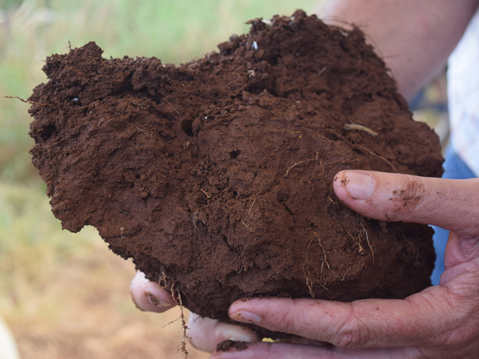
is the soil crumb @ <238, 166> thinner than 11 in across
(Y/N)
Y
please estimate depth for the soil crumb @ <238, 166>
[inches] Roughly is fine. Use a full sentence.
From the look of it, the soil crumb @ <238, 166> is 10 in from the camera.
How far away does the plant root @ <360, 147> sit from the point where this was shot in inches? Roughly is fine. Use a full sentence.
Relative to the camera, the plant root @ <360, 147> sits at a depth of 10 in.
